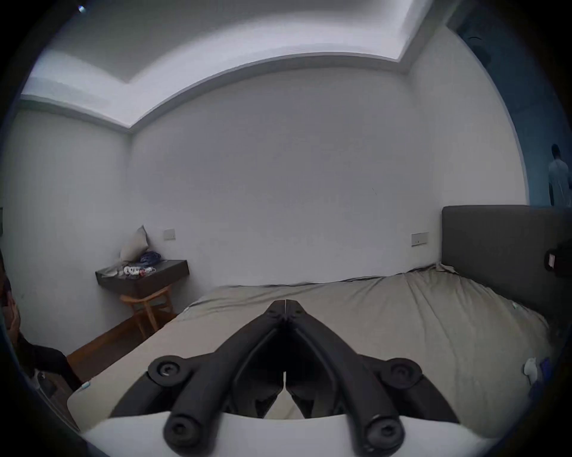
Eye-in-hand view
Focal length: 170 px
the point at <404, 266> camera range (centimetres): 112
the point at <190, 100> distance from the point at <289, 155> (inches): 49
